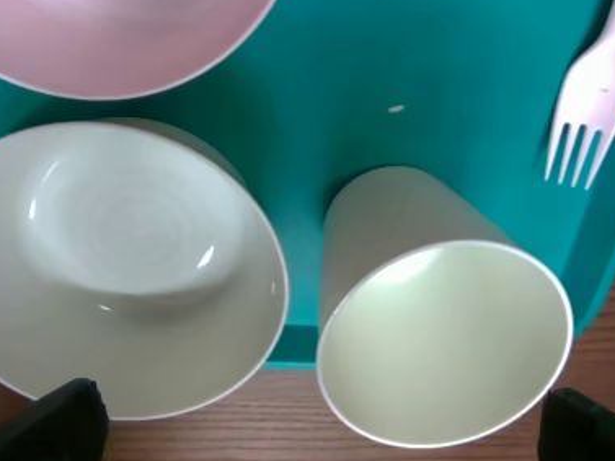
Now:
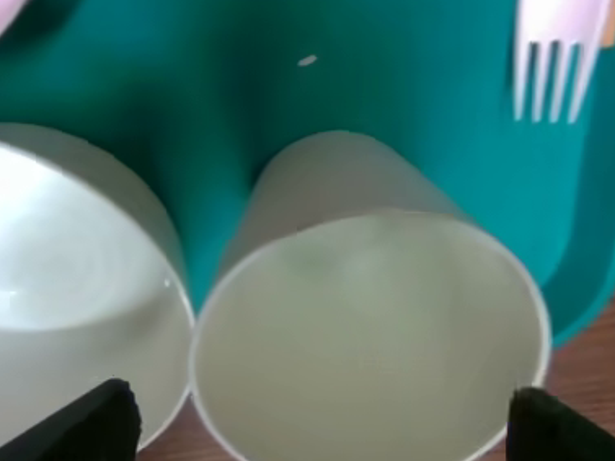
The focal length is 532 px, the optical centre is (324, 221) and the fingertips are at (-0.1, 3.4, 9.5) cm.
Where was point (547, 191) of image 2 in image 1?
[554, 235]
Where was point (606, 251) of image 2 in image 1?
[591, 288]
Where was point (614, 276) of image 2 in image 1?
[594, 308]
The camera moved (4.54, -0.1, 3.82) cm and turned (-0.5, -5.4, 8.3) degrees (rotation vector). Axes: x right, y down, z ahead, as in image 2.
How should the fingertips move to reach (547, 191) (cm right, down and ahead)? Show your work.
Same point in image 1: (554, 235)
Lens distortion: small
With the camera's turn undone = (554, 235) rotated by (0.5, 5.4, -8.3) degrees = (615, 192)
Parallax in x = 615 - 547 = 68 px
Pixels from centre = 615 - 324 = 291 px
Depth = (focal length * move right - pixels from centre * move ahead) / parallax = (532 * 4.54 - 291 * 3.82) / 68 = (2415.28 - 1111.62) / 68 = 1303.66 / 68 = 19.2 cm
Right of the camera = (x - centre x) * depth / focal length = (547 - 324) * 19.2 / 532 = 8.0 cm
Down from the camera = (y - centre y) * depth / focal length = (191 - 221) * 19.2 / 532 = -1.1 cm
Offset = (right, down, depth) - fingertips = (8.0, -1.1, 19.2) - (-0.1, 3.4, 9.5) = (8.1, -4.5, 9.7) cm
Between the fingers? no
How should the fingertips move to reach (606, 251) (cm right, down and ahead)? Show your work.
Same point in image 1: (591, 288)
Lens distortion: small
With the camera's turn undone = (591, 288) rotated by (0.5, 5.4, -8.3) degrees = (664, 242)
Parallax in x = 664 - 606 = 58 px
Pixels from centre = 664 - 324 = 340 px
Depth = (focal length * move right - pixels from centre * move ahead) / parallax = (532 * 4.54 - 340 * 3.82) / 58 = (2415.28 - 1298.8) / 58 = 1116.48 / 58 = 19.2 cm
Right of the camera = (x - centre x) * depth / focal length = (606 - 324) * 19.2 / 532 = 10.2 cm
Down from the camera = (y - centre y) * depth / focal length = (251 - 221) * 19.2 / 532 = 1.1 cm
Offset = (right, down, depth) - fingertips = (10.2, 1.1, 19.2) - (-0.1, 3.4, 9.5) = (10.3, -2.3, 9.7) cm
Between the fingers? no
